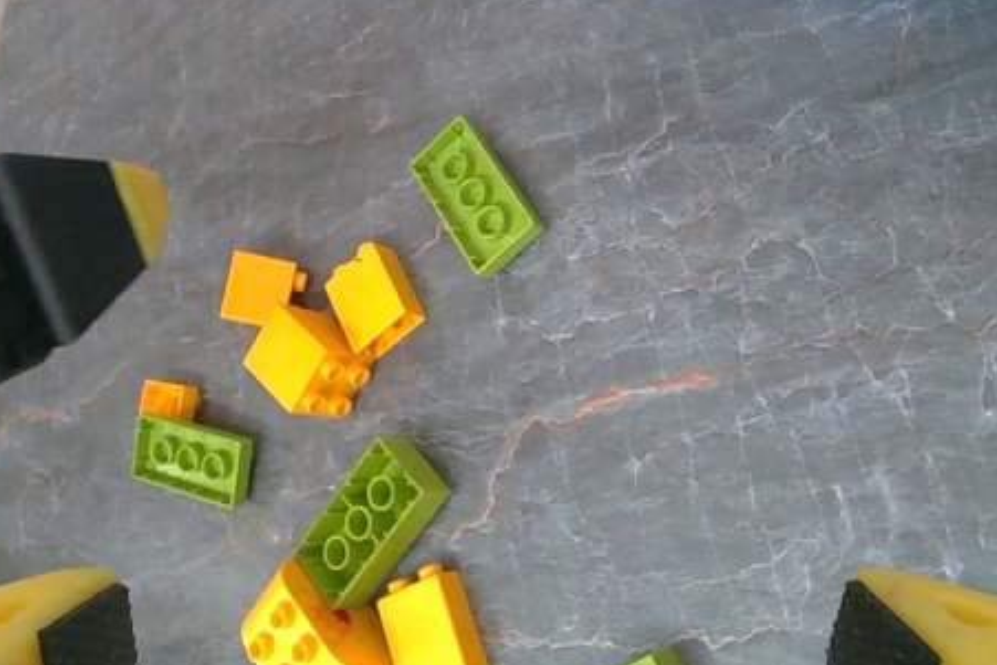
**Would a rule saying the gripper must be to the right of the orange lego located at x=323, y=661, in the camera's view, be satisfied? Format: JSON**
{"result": "yes"}

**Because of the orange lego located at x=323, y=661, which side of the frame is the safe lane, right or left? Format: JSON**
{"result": "right"}

